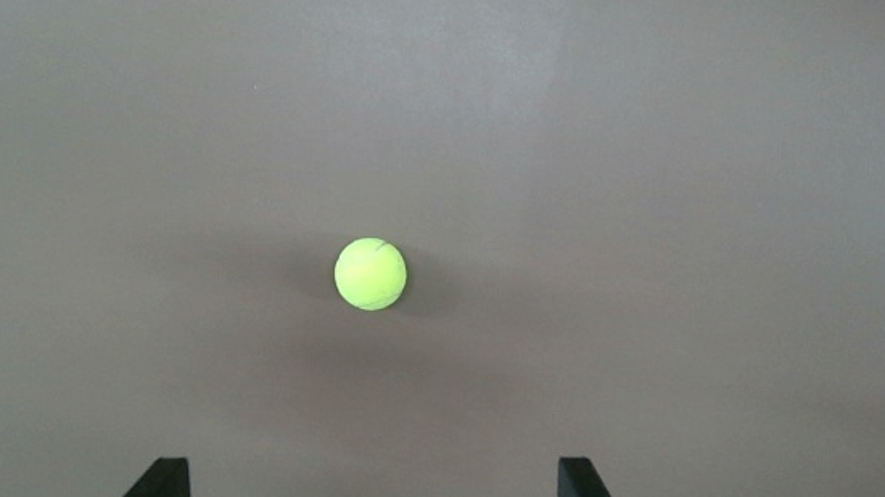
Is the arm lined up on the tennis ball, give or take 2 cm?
No.
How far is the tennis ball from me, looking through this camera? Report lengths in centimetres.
55.4
